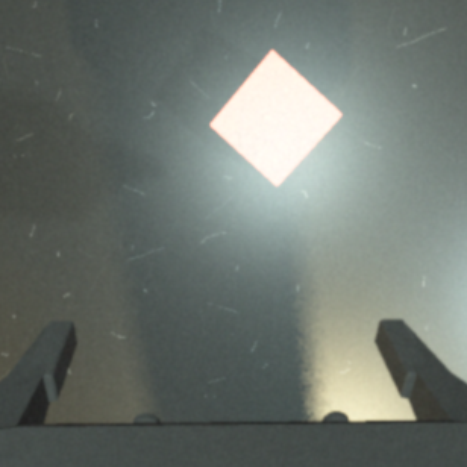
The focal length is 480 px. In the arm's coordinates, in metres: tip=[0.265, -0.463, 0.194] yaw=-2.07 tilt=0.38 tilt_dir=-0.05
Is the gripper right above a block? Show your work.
Block: pixel (275, 119)
Spot straight below the gripper: (253, 257)
Offset right in the image: about 0.011 m
Offset up in the image: about 0.065 m
Image right, in the arm's axes = (cos(yaw), sin(yaw)) = (cos(-2.07), sin(-2.07)) = (-0.479, -0.878)
Image up, in the arm's axes = (-sin(yaw), cos(yaw)) = (0.878, -0.479)
Move = offset right * image right + offset up * image up = 0.011 * (-0.479, -0.878) + 0.065 * (0.878, -0.479) = (0.052, -0.041) m
Target = tip + move = (0.265, -0.463) + (0.052, -0.041) = (0.317, -0.504) m
Distance to move = sqrt(0.052^2 + (-0.041)^2) = 0.066 m
Lined up (within 0.02 m)? 0.066 >= 0.02, so no
